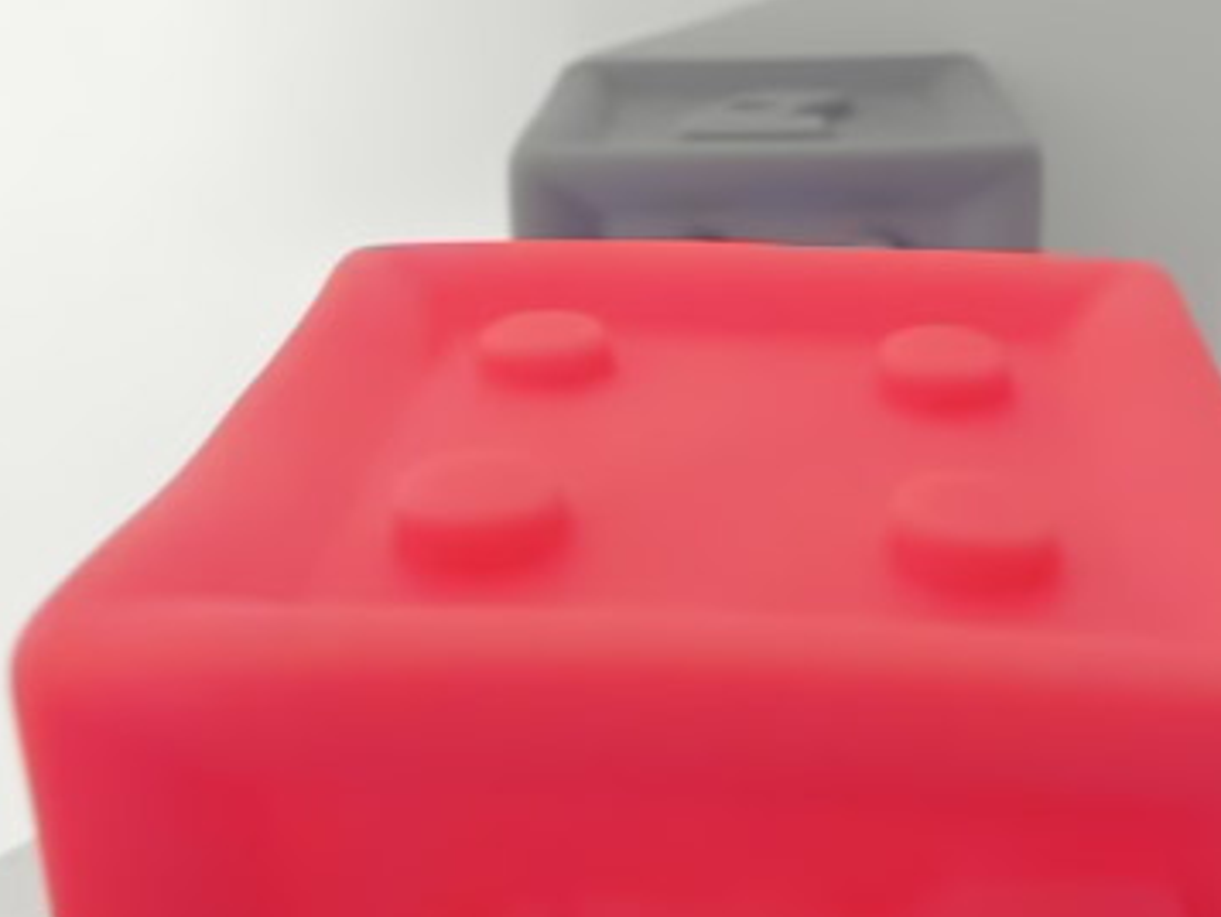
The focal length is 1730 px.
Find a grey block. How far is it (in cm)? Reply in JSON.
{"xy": [798, 152], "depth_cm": 17.5}
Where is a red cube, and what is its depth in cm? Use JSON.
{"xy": [661, 668], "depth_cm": 6.7}
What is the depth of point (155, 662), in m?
0.068
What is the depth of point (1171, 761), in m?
0.069
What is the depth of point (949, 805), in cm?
6.9
